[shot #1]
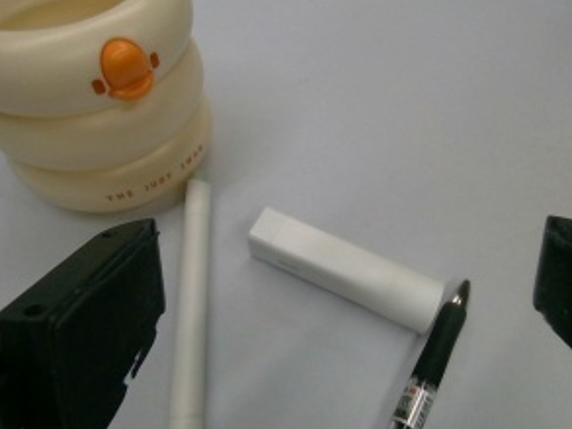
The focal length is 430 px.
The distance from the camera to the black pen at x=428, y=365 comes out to 17.4 centimeters.
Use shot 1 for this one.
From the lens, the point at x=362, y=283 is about 18.2 centimeters away.
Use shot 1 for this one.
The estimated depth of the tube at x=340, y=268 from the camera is 18.5 centimeters.
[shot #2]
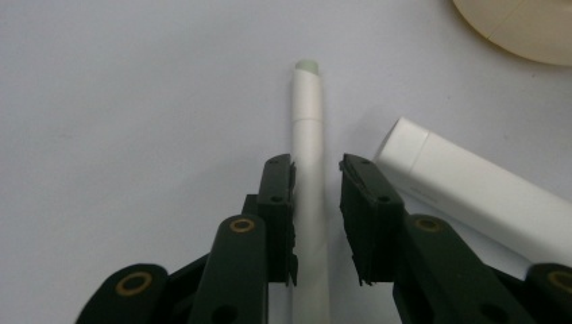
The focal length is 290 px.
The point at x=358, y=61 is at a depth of 13.5 centimeters.
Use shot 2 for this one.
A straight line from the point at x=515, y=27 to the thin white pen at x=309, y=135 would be 9.6 centimeters long.
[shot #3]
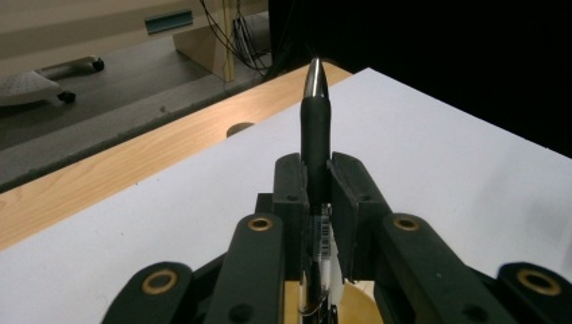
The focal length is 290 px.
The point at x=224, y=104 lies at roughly 43.7 centimeters from the camera.
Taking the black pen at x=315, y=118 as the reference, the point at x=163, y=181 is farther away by 20.3 centimeters.
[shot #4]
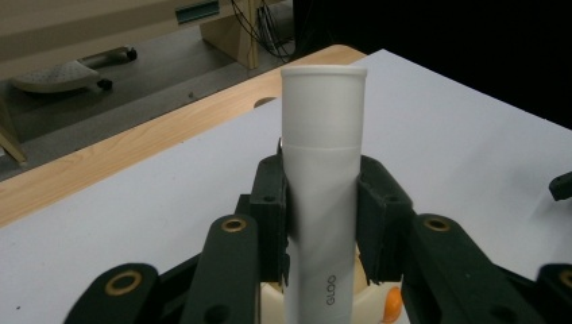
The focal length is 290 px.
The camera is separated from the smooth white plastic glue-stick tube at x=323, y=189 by 8.4 centimeters.
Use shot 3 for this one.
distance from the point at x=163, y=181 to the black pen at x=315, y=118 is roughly 24.5 centimeters
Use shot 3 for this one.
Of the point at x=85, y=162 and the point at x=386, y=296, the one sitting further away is the point at x=85, y=162.
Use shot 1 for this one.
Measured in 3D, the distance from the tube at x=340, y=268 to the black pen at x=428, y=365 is 5.4 centimeters.
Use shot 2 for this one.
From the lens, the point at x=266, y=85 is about 13.2 centimeters away.
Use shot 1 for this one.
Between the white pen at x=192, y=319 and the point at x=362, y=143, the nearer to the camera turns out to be the white pen at x=192, y=319.
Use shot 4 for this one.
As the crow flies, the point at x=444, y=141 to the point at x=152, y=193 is 35.0 centimeters.
